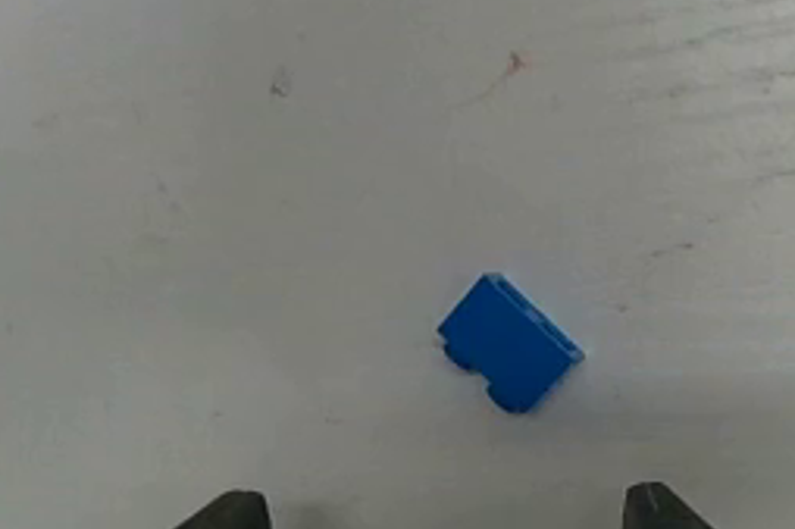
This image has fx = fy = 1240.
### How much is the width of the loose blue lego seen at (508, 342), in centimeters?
1.1 centimeters

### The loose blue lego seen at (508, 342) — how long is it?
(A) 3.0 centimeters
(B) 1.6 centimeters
(B)

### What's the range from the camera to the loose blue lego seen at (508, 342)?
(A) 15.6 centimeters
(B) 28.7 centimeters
(A)

